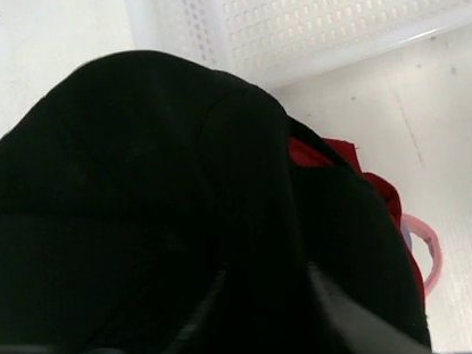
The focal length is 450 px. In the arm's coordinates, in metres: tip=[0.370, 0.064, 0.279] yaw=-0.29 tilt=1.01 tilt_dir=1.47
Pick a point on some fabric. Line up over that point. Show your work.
Fabric: pixel (265, 285)
Going straight down, the gripper lands at: (263, 264)
Gap right in the picture ~ 0.005 m
Gap up in the picture ~ -0.006 m
Picture right, in the arm's axes = (cos(yaw), sin(yaw)) = (cos(-0.29), sin(-0.29)) = (0.958, -0.286)
Picture up, in the arm's axes = (-sin(yaw), cos(yaw)) = (0.286, 0.958)
Move = gap right * picture right + gap up * picture up = 0.005 * (0.958, -0.286) + (-0.006) * (0.286, 0.958) = (0.003, -0.007) m
New position = tip + move = (0.370, 0.064) + (0.003, -0.007) = (0.373, 0.057) m
Distance to move = sqrt(0.003**2 + (-0.007)**2) = 0.008 m
Lined up to begin with (within 0.02 m)? 0.008 < 0.02, so yes
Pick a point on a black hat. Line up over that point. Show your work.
Black hat: pixel (119, 194)
Going straight down, the gripper lands at: (263, 264)
Gap right in the picture ~ -0.047 m
Gap up in the picture ~ 0.025 m
Picture right, in the arm's axes = (cos(yaw), sin(yaw)) = (cos(-0.29), sin(-0.29)) = (0.958, -0.286)
Picture up, in the arm's axes = (-sin(yaw), cos(yaw)) = (0.286, 0.958)
Move = gap right * picture right + gap up * picture up = -0.047 * (0.958, -0.286) + 0.025 * (0.286, 0.958) = (-0.038, 0.037) m
New position = tip + move = (0.370, 0.064) + (-0.038, 0.037) = (0.332, 0.101) m
Distance to move = sqrt((-0.038)**2 + 0.037**2) = 0.053 m
Lined up to begin with (within 0.02 m)? 0.053 >= 0.02, so no
